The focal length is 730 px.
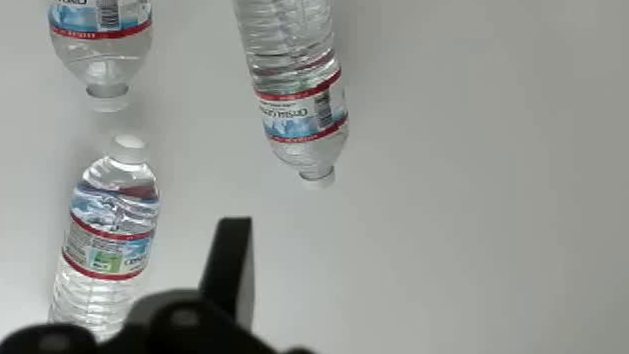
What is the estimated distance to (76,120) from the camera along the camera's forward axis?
533mm

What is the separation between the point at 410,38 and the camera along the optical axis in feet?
1.881

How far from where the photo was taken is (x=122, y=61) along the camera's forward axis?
0.468 metres

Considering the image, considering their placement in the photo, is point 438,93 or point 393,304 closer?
point 438,93

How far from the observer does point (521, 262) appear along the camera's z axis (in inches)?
28.87

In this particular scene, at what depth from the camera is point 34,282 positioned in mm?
591

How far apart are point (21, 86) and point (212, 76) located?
133mm

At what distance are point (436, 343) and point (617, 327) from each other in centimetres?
22.5

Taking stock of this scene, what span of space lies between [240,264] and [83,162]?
1.463 ft

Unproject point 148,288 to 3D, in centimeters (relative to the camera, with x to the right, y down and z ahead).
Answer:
(-14.1, 9.5, 62.4)

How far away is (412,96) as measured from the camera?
23.62 inches

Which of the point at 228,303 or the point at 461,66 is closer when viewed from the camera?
the point at 228,303

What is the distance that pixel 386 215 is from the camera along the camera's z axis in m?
0.655

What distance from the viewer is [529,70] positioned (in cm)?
61.8

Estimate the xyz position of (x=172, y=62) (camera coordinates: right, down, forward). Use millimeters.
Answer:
(-103, -83, 530)

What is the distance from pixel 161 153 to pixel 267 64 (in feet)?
0.401

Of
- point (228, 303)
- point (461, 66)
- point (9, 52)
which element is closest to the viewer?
point (228, 303)
